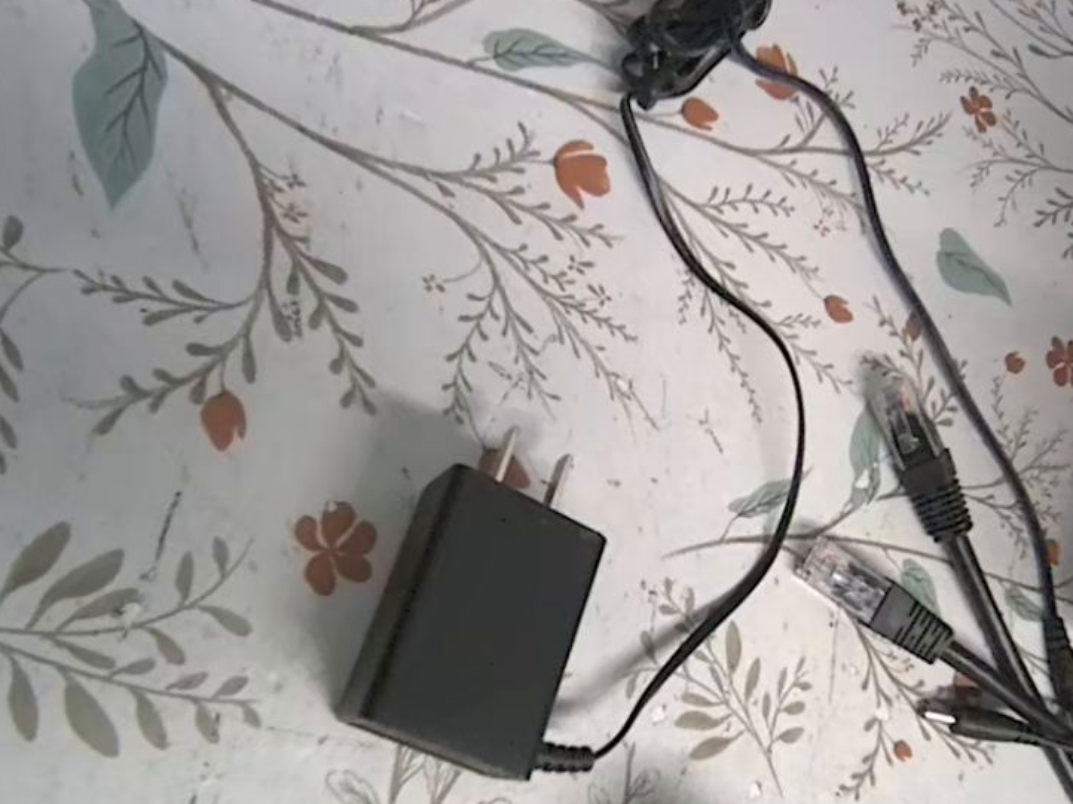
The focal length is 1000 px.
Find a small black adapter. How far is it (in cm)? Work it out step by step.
Pixel: (480, 608)
Endpoints: (430, 753), (530, 497)
Apparent span = √((530 - 430)² + (753 - 497)²) = 275 px
Physical span ≈ 4.9 cm
Depth = focal length × physical span / apparent span = 1000 × 4.9 / 275 = 17.8 cm
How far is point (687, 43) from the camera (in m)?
0.254
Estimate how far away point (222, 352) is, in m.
0.197
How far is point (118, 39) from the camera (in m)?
0.197
